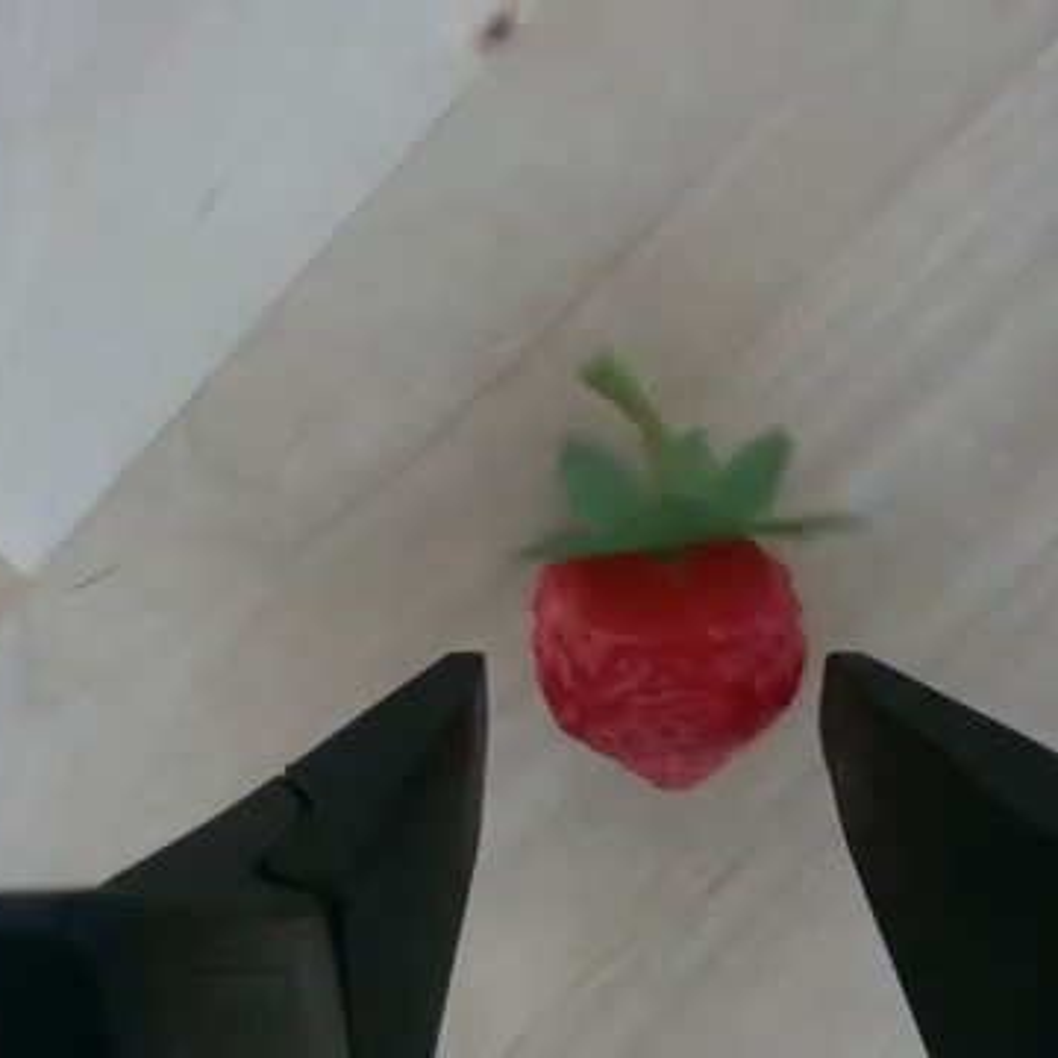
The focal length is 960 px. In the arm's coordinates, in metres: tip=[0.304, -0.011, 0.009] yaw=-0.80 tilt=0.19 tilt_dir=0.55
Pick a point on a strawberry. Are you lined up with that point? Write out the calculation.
Strawberry: at (668, 636)
Going straight down, the gripper lands at: (663, 704)
Error right in the image ~ -0.001 m
Error up in the image ~ 0.011 m
Image right, in the arm's axes = (cos(yaw), sin(yaw)) = (cos(-0.80), sin(-0.80)) = (0.697, -0.717)
Image up, in the arm's axes = (-sin(yaw), cos(yaw)) = (0.717, 0.697)
Move = error right * image right + error up * image up = -0.001 * (0.697, -0.717) + 0.011 * (0.717, 0.697) = (0.007, 0.008) m
New position = tip + move = (0.304, -0.011) + (0.007, 0.008) = (0.311, -0.003) m
Distance to move = sqrt(0.007**2 + 0.008**2) = 0.011 m
Lined up (within 0.02 m)? 0.011 < 0.02, so yes
